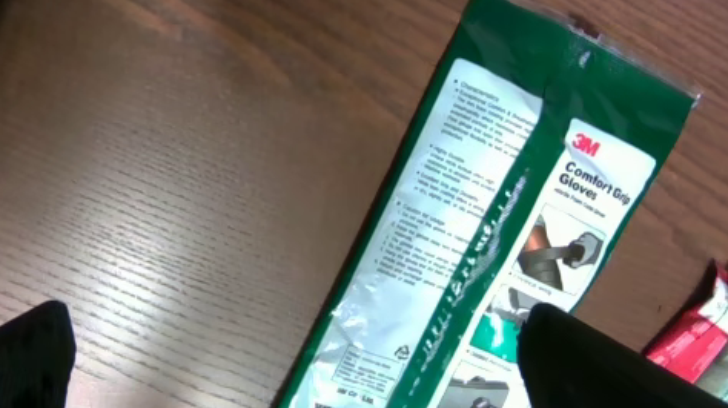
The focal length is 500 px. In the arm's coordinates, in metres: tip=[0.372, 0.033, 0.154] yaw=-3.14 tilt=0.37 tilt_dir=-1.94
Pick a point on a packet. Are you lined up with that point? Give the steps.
Packet: at (546, 125)
Where the gripper would land: (246, 185)
Gap right in the image ≈ 0.152 m
Gap up in the image ≈ 0.033 m
Image right, in the arm's axes = (cos(yaw), sin(yaw)) = (cos(-3.14), sin(-3.14)) = (-1.000, -0.002)
Image up, in the arm's axes = (-sin(yaw), cos(yaw)) = (0.002, -1.000)
Move = gap right × image right + gap up × image up = 0.152 × (-1.000, -0.002) + 0.033 × (0.002, -1.000) = (-0.152, -0.033) m
New position = tip + move = (0.372, 0.033) + (-0.152, -0.033) = (0.220, 0.000) m
Distance to move = √((-0.152)² + (-0.033)²) = 0.156 m
Lined up (within 0.02 m)? 0.156 ≥ 0.02, so no
